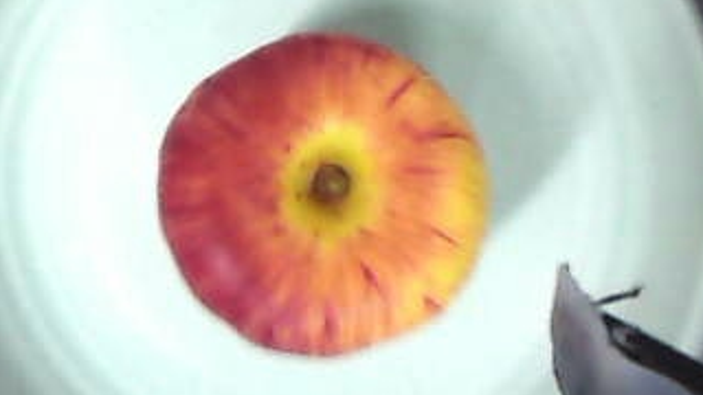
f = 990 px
the plate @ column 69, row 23 offset from fingertips along pointing direction: 13.4 centimetres
claw alignment to the plate: 3.9 centimetres to the left, 0.5 centimetres up
lens-to-apple distance: 19.3 centimetres
gripper lateral delta to the apple: 2.1 centimetres to the right
